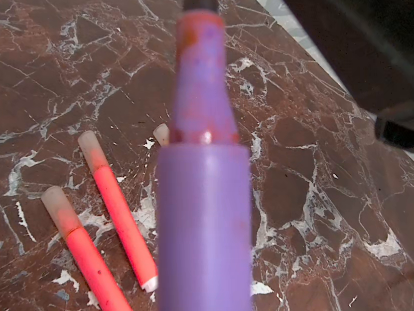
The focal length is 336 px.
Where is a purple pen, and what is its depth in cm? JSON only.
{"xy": [203, 274], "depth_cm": 5.4}
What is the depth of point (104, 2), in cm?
42.9
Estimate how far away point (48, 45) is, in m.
0.34
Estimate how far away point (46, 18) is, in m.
0.37
